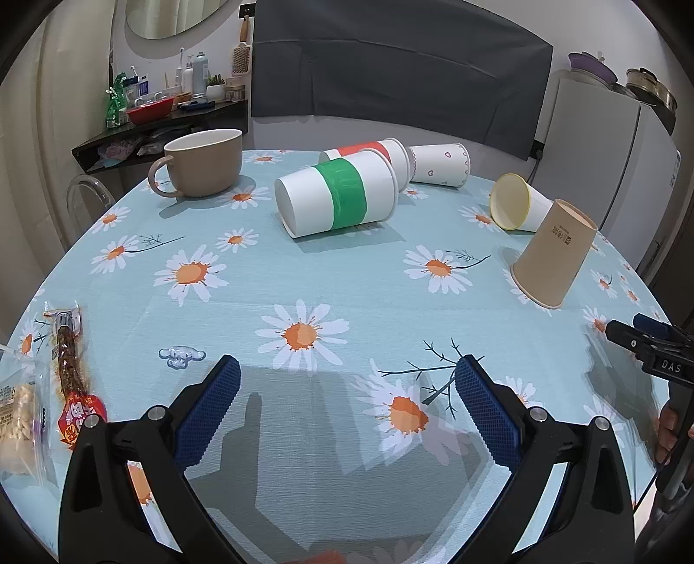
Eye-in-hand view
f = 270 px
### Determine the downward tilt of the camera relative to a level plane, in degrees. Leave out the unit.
42

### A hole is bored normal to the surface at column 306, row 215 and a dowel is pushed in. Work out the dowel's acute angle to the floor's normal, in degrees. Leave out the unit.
86

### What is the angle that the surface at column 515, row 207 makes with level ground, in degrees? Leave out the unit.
88

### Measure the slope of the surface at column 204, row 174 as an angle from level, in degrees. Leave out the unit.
81

